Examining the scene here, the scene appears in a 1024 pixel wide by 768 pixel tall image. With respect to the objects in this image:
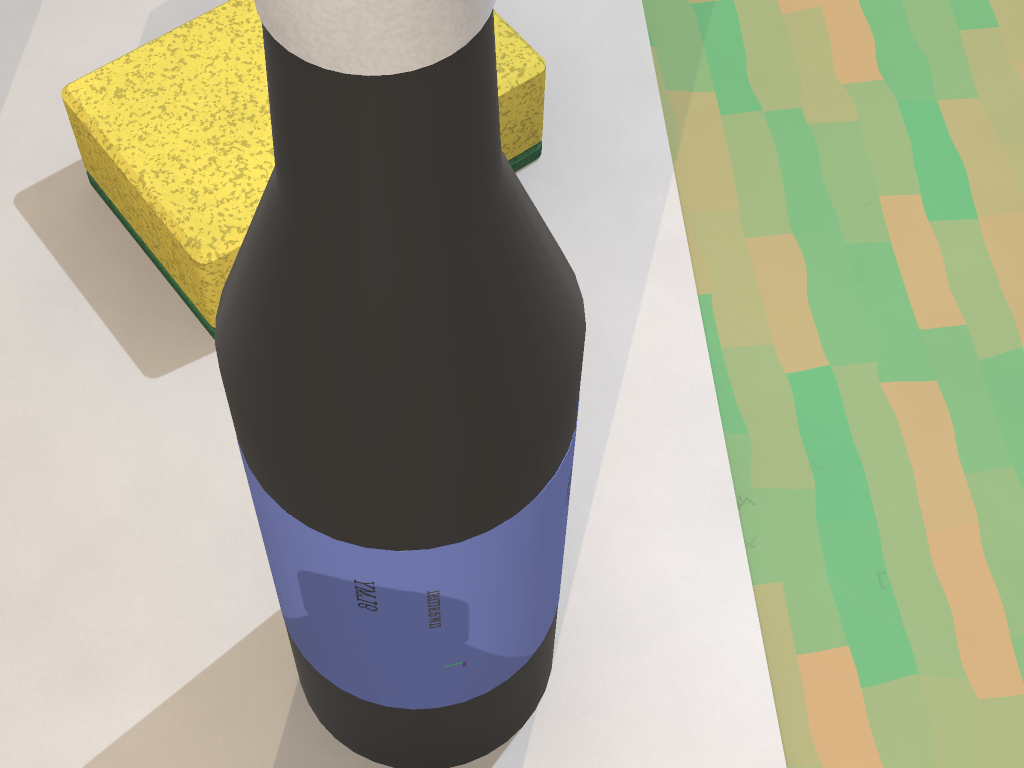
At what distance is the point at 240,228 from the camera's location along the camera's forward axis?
1.311 ft

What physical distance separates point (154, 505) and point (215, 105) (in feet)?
0.335

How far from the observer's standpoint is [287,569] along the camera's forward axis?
302 mm

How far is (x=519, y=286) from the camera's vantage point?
0.242 metres

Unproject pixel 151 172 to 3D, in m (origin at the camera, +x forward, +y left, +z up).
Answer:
(0.408, 0.089, 0.052)

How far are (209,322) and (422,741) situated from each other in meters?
0.128

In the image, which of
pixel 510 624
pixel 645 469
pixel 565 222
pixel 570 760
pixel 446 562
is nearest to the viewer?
pixel 446 562

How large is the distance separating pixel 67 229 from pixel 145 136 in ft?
0.156

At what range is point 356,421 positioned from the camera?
0.245m

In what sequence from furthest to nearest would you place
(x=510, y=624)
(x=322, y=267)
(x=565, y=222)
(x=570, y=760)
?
(x=565, y=222)
(x=570, y=760)
(x=510, y=624)
(x=322, y=267)

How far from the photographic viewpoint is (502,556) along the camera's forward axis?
28.7 cm

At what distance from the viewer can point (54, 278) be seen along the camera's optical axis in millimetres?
438

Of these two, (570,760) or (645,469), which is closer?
(570,760)

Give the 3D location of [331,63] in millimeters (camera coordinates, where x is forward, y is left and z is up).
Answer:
(195, 21, 38)

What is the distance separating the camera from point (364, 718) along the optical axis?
0.348 m

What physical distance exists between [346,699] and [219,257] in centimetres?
11.6

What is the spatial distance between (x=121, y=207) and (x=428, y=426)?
216mm

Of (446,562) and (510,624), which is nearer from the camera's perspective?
(446,562)

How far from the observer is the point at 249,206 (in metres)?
0.403

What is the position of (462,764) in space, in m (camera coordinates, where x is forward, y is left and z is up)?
(0.372, 0.011, -0.085)

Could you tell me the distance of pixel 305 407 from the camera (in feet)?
0.810

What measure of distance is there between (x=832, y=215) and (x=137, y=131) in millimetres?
187
